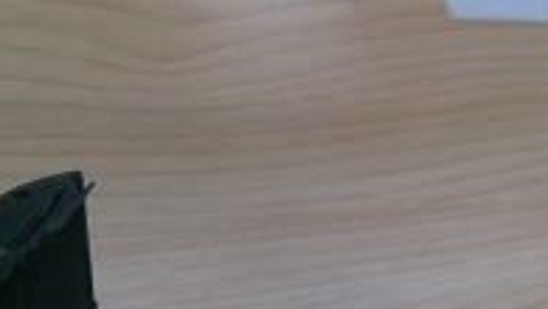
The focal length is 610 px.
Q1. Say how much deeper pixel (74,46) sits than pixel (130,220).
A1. 1.0 inches

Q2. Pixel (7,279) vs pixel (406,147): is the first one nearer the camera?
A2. yes

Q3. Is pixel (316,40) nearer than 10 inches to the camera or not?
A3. yes

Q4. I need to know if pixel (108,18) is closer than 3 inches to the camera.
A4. no

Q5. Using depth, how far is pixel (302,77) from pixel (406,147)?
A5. 1.4 inches

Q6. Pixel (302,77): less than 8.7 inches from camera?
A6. yes

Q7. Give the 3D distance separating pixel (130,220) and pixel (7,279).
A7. 2.8 inches

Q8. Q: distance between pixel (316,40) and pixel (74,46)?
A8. 2.7 inches

